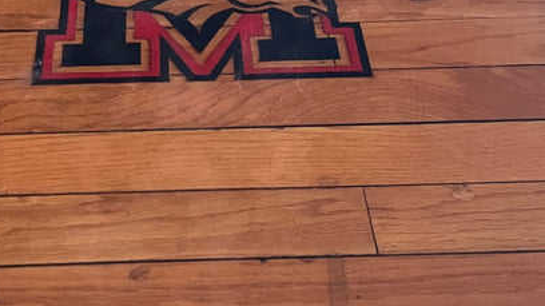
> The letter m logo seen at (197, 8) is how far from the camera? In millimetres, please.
1040 millimetres
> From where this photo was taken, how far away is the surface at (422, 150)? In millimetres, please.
937 millimetres
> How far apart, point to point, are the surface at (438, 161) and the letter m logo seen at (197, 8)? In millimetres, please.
242 millimetres
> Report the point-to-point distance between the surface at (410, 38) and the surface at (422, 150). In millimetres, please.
116 millimetres
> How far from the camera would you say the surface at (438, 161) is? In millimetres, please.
929 millimetres
